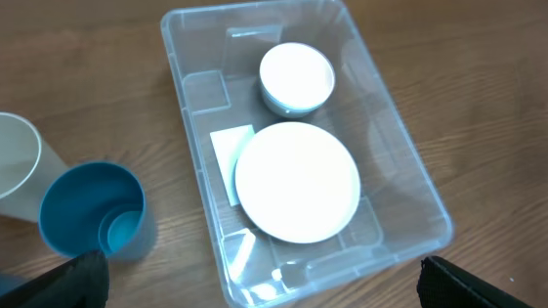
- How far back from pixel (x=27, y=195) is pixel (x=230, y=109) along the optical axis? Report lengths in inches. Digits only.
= 9.4
